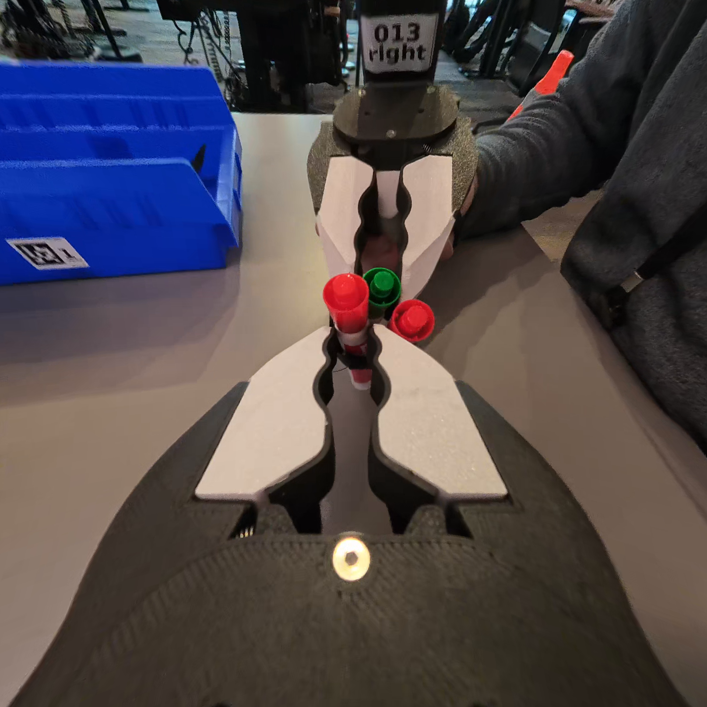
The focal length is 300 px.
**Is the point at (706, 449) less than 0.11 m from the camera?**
No.

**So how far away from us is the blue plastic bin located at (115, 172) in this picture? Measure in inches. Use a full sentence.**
From the lens, the blue plastic bin located at (115, 172) is about 7.9 in away.

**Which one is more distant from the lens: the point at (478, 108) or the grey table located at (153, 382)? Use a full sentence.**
From the camera's viewpoint, the farther of the point at (478, 108) and the grey table located at (153, 382) is the point at (478, 108).

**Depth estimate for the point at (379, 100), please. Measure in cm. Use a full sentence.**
Relative to the camera, the point at (379, 100) sits at a depth of 17.8 cm.

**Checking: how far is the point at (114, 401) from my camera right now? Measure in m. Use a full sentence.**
The camera is separated from the point at (114, 401) by 0.213 m.

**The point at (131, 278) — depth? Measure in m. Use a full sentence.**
From where the picture was taken, the point at (131, 278) is about 0.280 m away.

